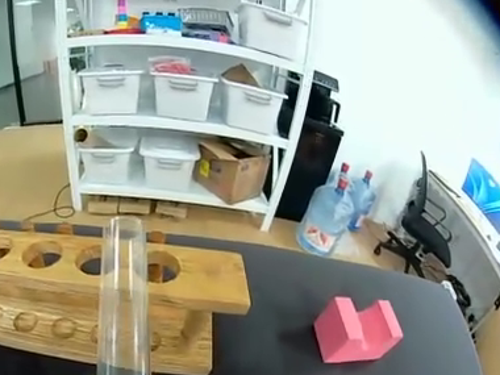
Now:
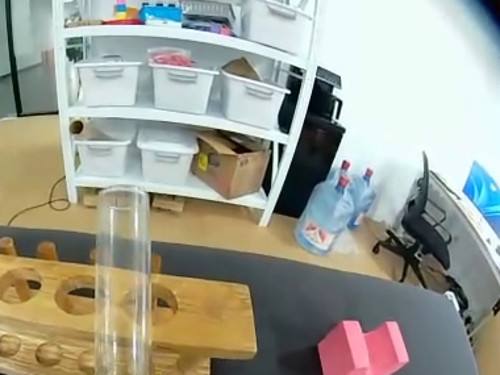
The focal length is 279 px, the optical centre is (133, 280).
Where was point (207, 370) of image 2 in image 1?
[209, 341]
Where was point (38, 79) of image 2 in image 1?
[41, 88]
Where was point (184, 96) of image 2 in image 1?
[185, 104]
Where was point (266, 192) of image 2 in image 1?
[267, 197]
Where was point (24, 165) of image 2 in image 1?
[28, 173]
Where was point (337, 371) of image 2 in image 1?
[332, 344]
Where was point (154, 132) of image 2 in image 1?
[156, 139]
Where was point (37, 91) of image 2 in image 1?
[40, 100]
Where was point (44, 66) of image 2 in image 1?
[46, 75]
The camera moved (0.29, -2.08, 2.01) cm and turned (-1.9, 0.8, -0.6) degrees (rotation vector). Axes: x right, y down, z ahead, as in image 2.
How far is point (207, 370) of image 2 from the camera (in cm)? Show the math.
Match in image 1: (209, 341)
Lens distortion: too large to triangulate
Estimated depth ≈ 16.6 cm
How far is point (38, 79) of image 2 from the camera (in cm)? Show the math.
Match in image 1: (41, 88)
Lens distortion: too large to triangulate
Estimated depth ≈ 242.6 cm
